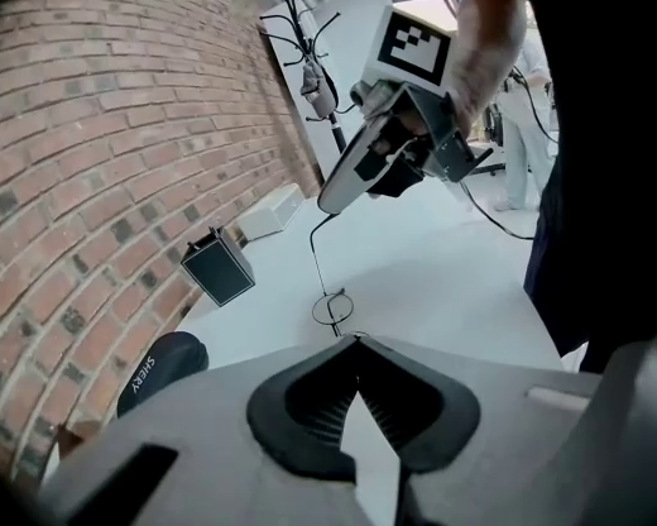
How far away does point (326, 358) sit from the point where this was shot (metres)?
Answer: 0.085 m.
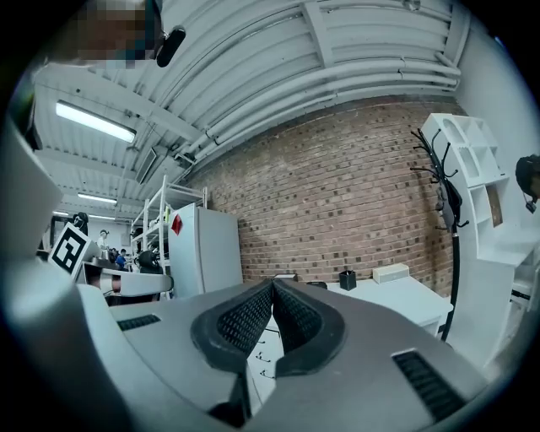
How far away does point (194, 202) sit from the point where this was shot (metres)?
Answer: 1.772 m.
